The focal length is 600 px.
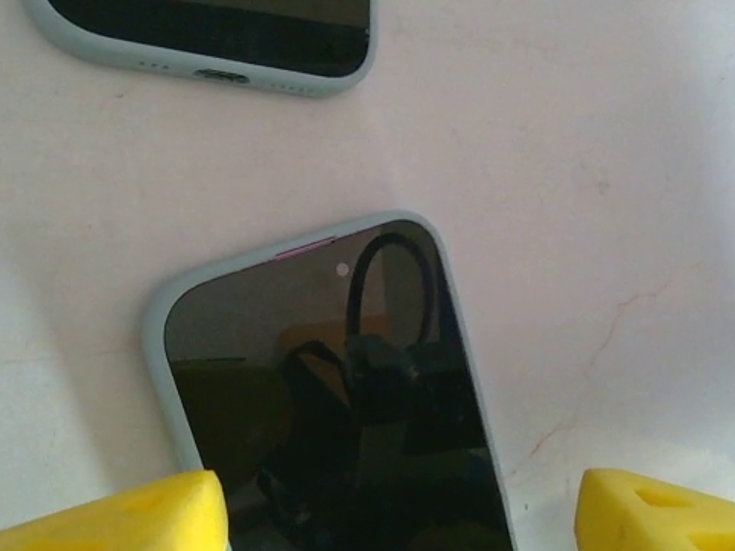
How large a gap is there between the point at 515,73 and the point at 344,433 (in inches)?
4.63

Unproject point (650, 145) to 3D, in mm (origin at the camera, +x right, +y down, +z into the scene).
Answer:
(105, -48, 216)

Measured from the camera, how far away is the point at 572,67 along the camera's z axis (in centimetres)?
19.5

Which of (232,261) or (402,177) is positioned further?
(402,177)

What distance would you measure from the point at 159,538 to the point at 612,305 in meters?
0.173

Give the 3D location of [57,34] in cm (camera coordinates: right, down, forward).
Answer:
(-5.8, -4.5, 11.4)

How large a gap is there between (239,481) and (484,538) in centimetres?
7.7

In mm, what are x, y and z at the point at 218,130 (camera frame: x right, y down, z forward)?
(-33, -32, 134)

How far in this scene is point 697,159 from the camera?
0.763 ft

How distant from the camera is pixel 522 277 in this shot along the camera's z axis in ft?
0.595

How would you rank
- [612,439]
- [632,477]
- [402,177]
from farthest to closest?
[612,439] > [402,177] > [632,477]

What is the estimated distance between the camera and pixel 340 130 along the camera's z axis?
0.150 meters

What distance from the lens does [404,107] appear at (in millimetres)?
160

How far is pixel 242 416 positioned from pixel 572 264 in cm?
11.8

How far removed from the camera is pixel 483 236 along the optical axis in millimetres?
173

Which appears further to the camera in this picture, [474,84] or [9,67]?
[474,84]

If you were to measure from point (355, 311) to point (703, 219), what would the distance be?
0.546 feet

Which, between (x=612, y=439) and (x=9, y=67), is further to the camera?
(x=612, y=439)

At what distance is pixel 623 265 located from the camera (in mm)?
207

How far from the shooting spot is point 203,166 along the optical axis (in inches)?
5.20

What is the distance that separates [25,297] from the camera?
11.4cm

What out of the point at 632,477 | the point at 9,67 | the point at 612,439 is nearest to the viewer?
the point at 632,477

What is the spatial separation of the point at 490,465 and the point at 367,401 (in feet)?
0.155
